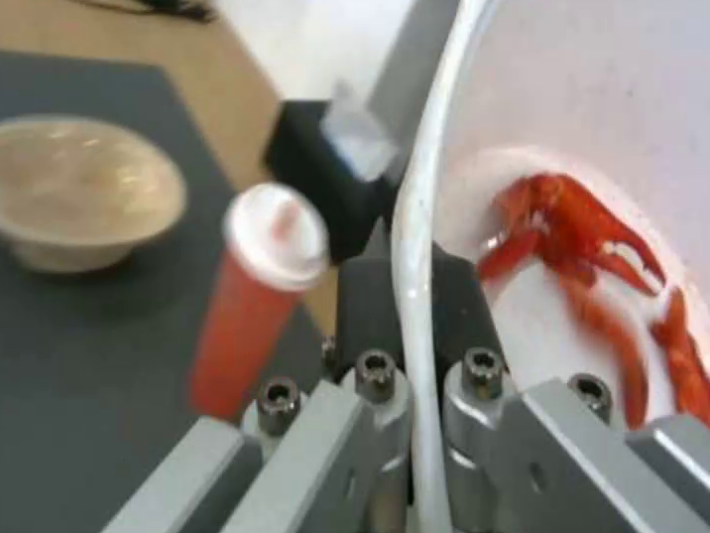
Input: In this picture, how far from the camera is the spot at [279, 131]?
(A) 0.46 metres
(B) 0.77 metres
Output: (B)
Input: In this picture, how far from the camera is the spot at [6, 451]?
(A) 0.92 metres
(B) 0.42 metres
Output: (B)
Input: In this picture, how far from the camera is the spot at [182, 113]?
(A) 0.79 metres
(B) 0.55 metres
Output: (A)
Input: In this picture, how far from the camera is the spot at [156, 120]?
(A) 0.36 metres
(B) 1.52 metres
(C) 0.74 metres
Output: (C)
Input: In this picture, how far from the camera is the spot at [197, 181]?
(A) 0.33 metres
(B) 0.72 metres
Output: (B)
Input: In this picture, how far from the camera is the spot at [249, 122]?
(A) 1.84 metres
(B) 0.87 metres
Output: (B)
